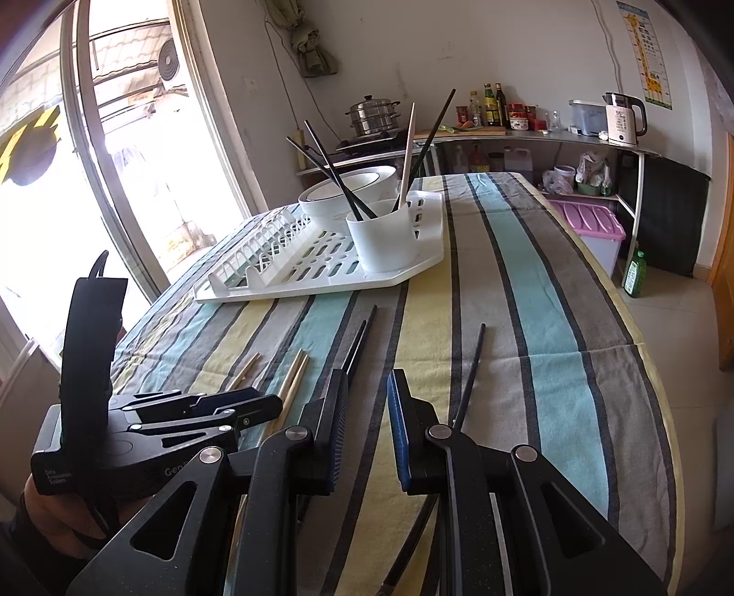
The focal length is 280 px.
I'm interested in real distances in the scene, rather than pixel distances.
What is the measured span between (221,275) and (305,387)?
0.900 feet

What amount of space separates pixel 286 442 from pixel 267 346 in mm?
210

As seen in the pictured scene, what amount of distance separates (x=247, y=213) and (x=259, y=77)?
0.766 m

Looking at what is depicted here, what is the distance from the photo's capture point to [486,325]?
21.9cm

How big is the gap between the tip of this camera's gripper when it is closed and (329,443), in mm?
53

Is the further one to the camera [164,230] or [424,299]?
[164,230]

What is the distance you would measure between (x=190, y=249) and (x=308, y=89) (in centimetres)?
283.9

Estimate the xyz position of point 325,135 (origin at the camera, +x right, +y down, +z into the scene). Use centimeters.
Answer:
(-24.6, -108.7, 153.5)

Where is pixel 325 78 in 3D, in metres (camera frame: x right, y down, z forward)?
(-0.255, -1.465, 1.353)

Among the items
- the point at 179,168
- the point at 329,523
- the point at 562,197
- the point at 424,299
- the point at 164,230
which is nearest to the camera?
the point at 329,523

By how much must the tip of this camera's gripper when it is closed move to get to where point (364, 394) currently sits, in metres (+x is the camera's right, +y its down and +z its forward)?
(-0.001, 0.026, 0.070)

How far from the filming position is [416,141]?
1.088 m

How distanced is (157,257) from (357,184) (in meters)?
0.953

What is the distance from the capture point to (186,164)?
2242 mm

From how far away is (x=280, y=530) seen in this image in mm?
43

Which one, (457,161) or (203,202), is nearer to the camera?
(457,161)

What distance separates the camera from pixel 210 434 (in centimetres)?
11.7

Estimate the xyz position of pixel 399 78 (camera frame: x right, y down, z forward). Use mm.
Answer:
(204, -1344, 1239)

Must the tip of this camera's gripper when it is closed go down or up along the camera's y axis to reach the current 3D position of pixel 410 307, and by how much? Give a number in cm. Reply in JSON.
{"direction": "up", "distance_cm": 3.6}

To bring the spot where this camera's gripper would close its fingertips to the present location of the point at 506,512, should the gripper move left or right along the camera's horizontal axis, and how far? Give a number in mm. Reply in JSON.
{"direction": "right", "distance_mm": 38}

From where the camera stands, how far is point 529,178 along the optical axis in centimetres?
119.6

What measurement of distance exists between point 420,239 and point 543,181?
1.350 meters

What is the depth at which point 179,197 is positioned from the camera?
256.5 cm

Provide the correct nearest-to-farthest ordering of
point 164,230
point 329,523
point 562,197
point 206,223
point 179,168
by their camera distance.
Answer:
point 329,523, point 562,197, point 179,168, point 164,230, point 206,223

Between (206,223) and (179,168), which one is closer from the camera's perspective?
(179,168)

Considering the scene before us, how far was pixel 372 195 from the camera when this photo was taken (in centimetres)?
35.1

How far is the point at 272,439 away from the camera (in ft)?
0.243
